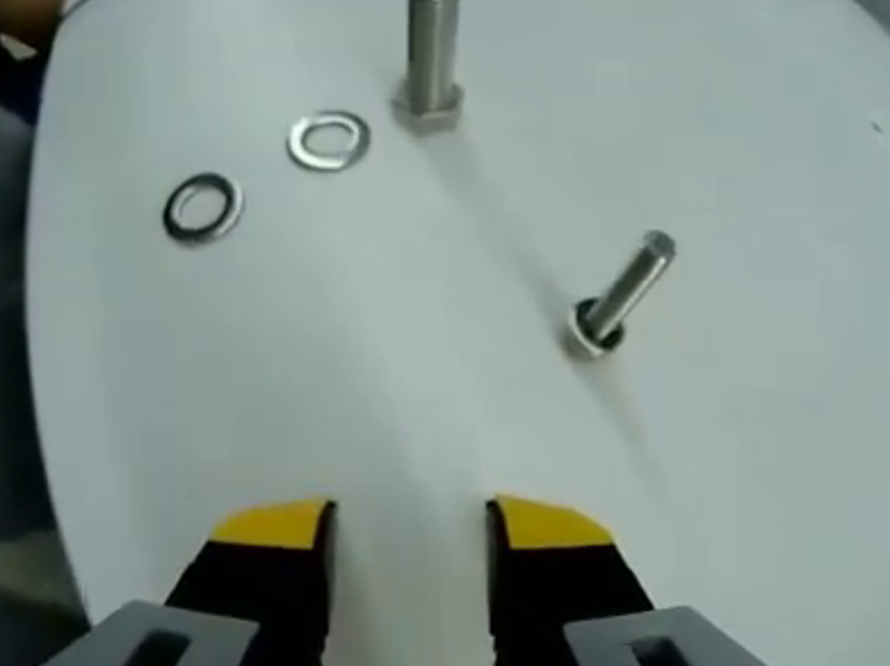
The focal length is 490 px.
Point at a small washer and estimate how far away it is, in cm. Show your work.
Location: (359, 137)
Opposite edges: (288, 141), (368, 141)
Apparent size = 368 − 288 = 80 px
Actual size ≈ 3.6 cm
Depth = focal length × actual size / apparent size = 490 × 3.6 / 80 = 22.1 cm
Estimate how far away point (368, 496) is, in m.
0.136
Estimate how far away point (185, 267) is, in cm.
17.5
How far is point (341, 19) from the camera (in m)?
0.257
